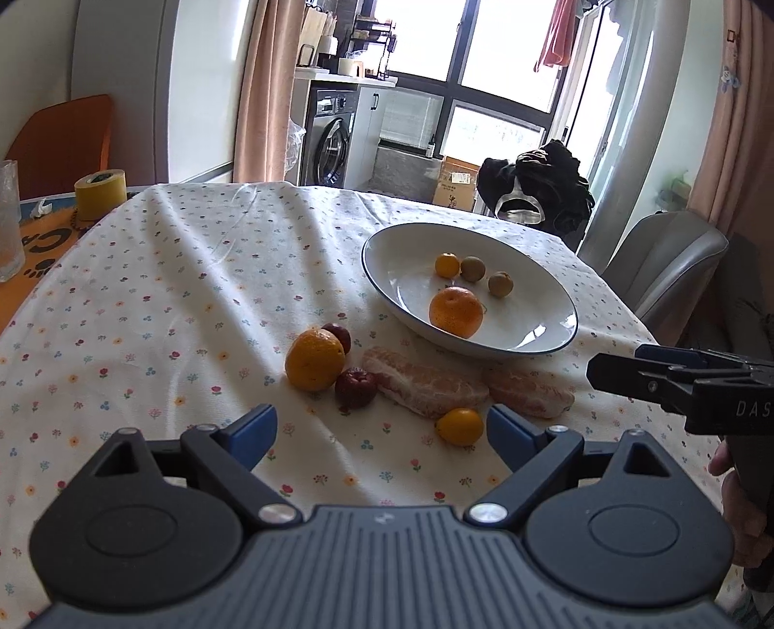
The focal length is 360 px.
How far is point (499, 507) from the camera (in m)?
0.061
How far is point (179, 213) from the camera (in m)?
0.386
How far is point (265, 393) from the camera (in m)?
0.213
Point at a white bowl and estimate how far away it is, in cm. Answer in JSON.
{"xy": [536, 320], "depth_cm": 33.0}
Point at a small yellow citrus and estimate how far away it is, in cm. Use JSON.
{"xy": [460, 426], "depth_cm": 20.9}
